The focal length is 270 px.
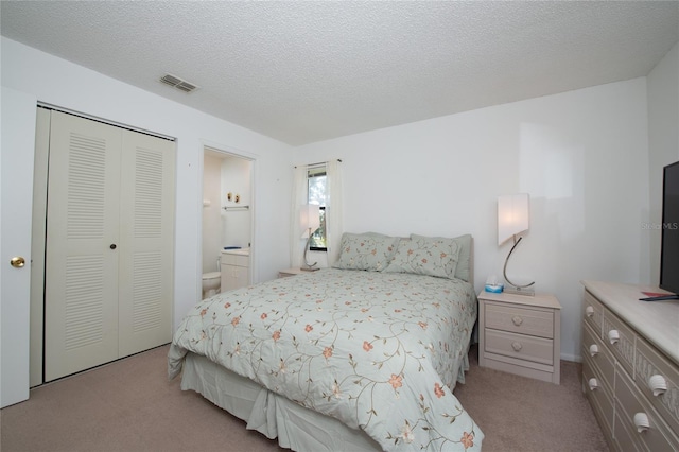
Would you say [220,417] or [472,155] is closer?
[220,417]

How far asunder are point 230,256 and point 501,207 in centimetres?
351

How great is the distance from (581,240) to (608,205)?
13.8 inches

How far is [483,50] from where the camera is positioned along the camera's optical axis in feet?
6.31

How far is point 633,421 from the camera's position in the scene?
1131mm

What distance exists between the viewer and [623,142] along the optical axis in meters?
2.31

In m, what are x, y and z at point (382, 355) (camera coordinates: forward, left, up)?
(1.15, -0.18, -0.55)

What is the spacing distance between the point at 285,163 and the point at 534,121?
10.1ft

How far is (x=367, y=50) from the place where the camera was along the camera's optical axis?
6.36ft

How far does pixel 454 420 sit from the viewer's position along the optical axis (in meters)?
1.09

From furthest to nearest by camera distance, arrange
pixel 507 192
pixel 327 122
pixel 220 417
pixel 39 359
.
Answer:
pixel 327 122
pixel 507 192
pixel 39 359
pixel 220 417

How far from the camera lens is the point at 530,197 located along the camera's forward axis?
2621 mm

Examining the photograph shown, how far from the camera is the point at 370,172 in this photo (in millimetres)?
3586

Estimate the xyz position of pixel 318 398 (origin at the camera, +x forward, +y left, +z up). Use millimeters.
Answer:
(1219, 92, -770)

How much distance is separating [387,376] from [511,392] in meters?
1.45

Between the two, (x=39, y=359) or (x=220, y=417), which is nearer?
(x=220, y=417)

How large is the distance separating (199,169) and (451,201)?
9.12 ft

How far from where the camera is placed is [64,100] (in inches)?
82.5

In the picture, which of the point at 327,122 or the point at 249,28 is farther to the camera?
the point at 327,122

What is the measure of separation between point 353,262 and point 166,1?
103 inches

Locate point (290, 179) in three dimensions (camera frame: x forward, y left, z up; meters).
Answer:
(4.23, 0.76, 0.72)

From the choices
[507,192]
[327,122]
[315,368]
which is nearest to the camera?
[315,368]

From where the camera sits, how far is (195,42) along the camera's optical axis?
188 centimetres
